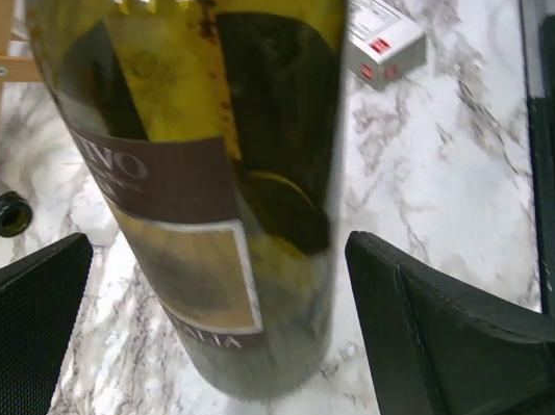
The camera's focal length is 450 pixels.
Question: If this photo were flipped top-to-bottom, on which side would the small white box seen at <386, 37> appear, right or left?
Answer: Right

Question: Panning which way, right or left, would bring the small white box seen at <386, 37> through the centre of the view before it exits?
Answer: Right

